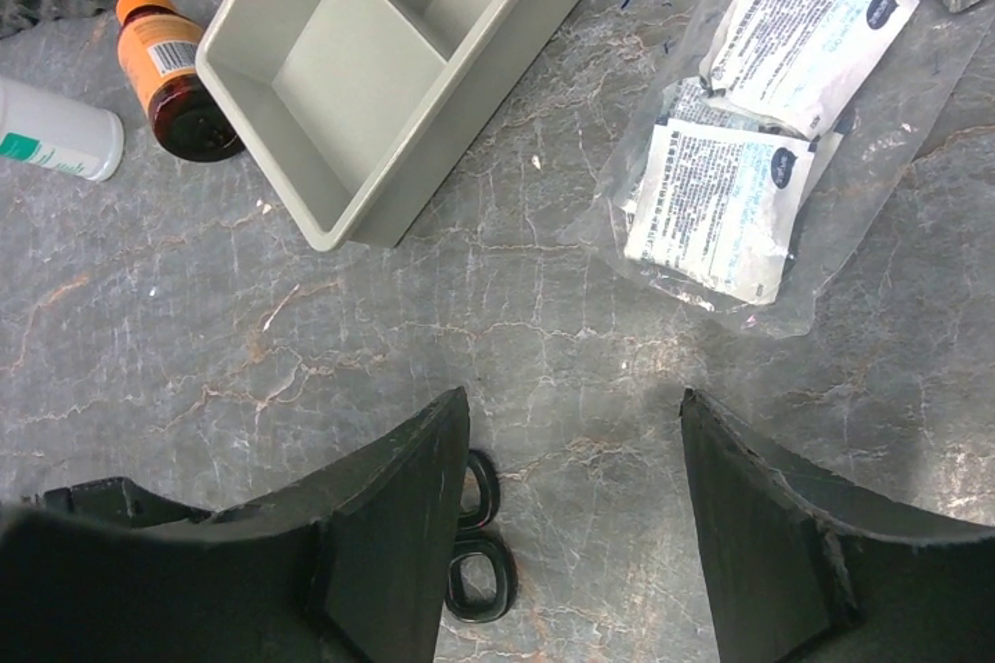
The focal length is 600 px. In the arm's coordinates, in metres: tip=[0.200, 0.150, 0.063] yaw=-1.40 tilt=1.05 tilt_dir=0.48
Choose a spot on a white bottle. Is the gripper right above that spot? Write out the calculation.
White bottle: at (60, 134)
Going straight down, the gripper lands at: (655, 396)
Offset right in the picture ≈ -0.356 m
Offset up in the picture ≈ 0.150 m
Picture right, in the arm's axes = (cos(yaw), sin(yaw)) = (cos(-1.40), sin(-1.40)) = (0.170, -0.985)
Picture up, in the arm's axes = (-sin(yaw), cos(yaw)) = (0.985, 0.170)
Move = offset right × picture right + offset up × picture up = -0.356 × (0.170, -0.985) + 0.150 × (0.985, 0.170) = (0.087, 0.376) m
New position = tip + move = (0.200, 0.150) + (0.087, 0.376) = (0.287, 0.526) m
Distance to move = √(0.087² + 0.376²) = 0.386 m
Lined up (within 0.02 m)? 0.386 ≥ 0.02, so no
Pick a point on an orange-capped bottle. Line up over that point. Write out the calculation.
Orange-capped bottle: at (194, 131)
Going straight down, the gripper lands at: (655, 396)
Offset right in the picture ≈ -0.228 m
Offset up in the picture ≈ 0.127 m
Picture right, in the arm's axes = (cos(yaw), sin(yaw)) = (cos(-1.40), sin(-1.40)) = (0.170, -0.985)
Picture up, in the arm's axes = (-sin(yaw), cos(yaw)) = (0.985, 0.170)
Move = offset right × picture right + offset up × picture up = -0.228 × (0.170, -0.985) + 0.127 × (0.985, 0.170) = (0.086, 0.246) m
New position = tip + move = (0.200, 0.150) + (0.086, 0.246) = (0.286, 0.396) m
Distance to move = √(0.086² + 0.246²) = 0.261 m
Lined up already (within 0.02 m)? 0.261 ≥ 0.02, so no
